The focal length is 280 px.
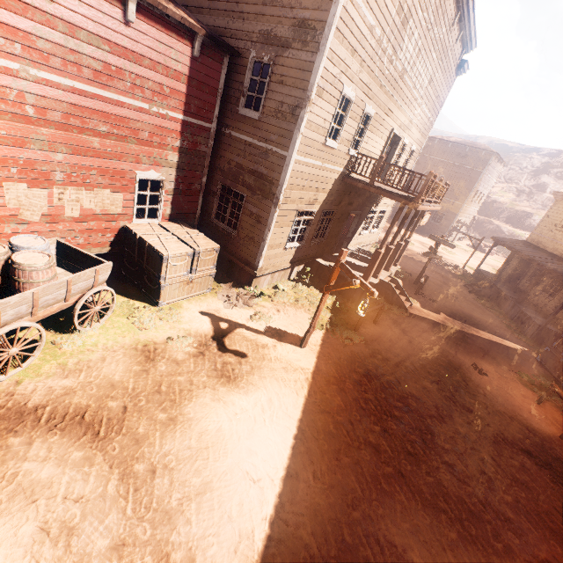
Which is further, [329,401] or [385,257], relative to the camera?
[385,257]

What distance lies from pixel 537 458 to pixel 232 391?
8.65m

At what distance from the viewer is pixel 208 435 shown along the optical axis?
217 inches

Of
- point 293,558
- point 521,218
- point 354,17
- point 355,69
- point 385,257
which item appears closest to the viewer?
point 293,558

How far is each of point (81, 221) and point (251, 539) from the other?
26.6ft

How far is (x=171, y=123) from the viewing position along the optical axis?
812cm

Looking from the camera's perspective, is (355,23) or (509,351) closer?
(355,23)

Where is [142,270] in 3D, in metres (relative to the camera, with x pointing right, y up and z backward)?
(-4.26, 0.34, -8.60)

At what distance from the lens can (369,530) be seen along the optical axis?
4.97m

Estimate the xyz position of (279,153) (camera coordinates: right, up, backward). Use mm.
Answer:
(-67, 3925, -8633)

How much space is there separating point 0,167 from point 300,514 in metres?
8.95

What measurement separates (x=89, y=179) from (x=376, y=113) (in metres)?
10.4

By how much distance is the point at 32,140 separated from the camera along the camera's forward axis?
6031 mm

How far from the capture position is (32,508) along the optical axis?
3914mm

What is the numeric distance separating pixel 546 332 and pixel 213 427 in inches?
724

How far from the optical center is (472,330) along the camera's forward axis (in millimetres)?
14344

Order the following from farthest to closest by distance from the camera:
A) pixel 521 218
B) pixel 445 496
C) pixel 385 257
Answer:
pixel 521 218, pixel 385 257, pixel 445 496

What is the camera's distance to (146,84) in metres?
7.14

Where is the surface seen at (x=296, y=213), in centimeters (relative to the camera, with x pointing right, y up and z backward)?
(56, 247, -1021)

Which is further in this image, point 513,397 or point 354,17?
point 513,397

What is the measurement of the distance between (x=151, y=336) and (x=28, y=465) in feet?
11.0

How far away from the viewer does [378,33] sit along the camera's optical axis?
868 cm

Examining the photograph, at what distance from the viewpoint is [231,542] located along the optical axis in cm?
425
